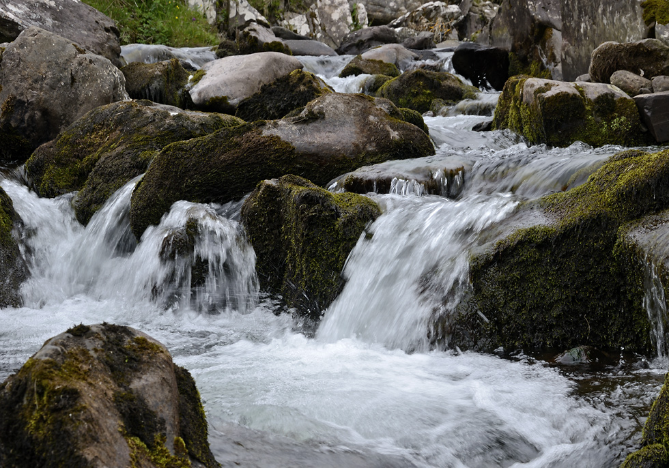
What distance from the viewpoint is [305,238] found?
4578mm

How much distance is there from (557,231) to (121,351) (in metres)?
2.57

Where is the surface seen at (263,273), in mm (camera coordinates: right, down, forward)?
(-612, 346, 5051)

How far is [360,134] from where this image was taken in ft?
20.7

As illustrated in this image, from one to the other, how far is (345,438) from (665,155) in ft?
7.87

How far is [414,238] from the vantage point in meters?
4.30

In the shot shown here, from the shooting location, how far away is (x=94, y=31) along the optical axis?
10781 millimetres

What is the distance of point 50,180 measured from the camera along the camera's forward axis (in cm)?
739

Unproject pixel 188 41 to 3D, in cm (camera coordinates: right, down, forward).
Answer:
(-457, -605, 1830)

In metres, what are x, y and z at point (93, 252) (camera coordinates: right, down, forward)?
(-2.50, 0.19, 6.04)

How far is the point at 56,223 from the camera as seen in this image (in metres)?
6.61

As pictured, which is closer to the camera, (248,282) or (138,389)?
(138,389)

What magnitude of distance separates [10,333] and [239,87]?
5.90 metres

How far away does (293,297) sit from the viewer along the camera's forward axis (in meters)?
4.71

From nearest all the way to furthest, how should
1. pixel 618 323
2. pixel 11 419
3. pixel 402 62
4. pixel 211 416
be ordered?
1. pixel 11 419
2. pixel 211 416
3. pixel 618 323
4. pixel 402 62

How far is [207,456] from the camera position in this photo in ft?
6.30

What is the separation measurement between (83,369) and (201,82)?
860cm

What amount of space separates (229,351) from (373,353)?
3.24 ft

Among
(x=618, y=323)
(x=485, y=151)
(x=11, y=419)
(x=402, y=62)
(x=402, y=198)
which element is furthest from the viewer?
(x=402, y=62)

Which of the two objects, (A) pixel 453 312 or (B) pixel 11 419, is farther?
(A) pixel 453 312

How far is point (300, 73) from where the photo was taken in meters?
8.51

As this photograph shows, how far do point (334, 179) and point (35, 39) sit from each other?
5.42m
